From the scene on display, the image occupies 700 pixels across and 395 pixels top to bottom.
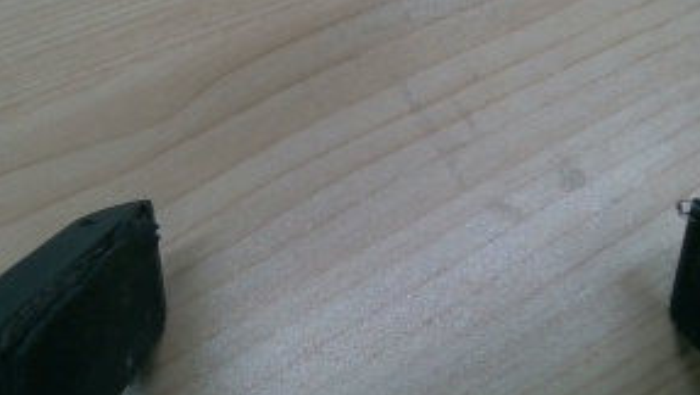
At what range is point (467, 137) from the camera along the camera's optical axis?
11.2cm

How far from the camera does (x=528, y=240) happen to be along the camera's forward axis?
0.334 feet

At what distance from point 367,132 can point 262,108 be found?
0.024m

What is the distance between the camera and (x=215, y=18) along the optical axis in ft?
0.422

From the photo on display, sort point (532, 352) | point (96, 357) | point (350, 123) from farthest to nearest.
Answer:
point (350, 123) > point (532, 352) > point (96, 357)

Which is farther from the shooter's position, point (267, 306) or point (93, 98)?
point (93, 98)

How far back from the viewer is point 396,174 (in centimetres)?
10.9

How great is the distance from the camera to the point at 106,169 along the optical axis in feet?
0.366

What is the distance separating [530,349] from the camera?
93 millimetres

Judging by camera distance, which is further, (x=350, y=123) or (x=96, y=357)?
(x=350, y=123)

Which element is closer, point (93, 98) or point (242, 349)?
point (242, 349)

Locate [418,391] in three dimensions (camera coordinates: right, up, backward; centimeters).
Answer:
(1.2, -3.3, -9.1)

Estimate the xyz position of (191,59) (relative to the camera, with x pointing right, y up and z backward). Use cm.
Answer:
(-3.7, 3.2, -12.3)

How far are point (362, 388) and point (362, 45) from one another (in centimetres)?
7.6

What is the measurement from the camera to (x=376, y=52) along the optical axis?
0.123 meters

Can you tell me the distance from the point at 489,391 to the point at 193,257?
59 millimetres

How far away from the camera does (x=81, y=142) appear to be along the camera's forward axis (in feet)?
0.376

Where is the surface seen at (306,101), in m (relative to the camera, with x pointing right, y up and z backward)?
(-0.010, 0.021, -0.117)

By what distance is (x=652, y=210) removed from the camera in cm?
10.4

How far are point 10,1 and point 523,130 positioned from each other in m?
0.129

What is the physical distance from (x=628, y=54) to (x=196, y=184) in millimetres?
101

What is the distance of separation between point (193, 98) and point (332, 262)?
50 millimetres

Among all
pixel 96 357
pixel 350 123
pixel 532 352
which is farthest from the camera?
pixel 350 123
